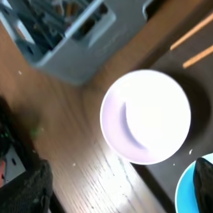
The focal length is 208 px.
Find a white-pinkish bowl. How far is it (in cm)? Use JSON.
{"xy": [146, 115], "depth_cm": 29.9}
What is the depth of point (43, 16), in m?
0.392
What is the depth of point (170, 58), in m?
0.305
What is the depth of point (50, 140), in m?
0.381
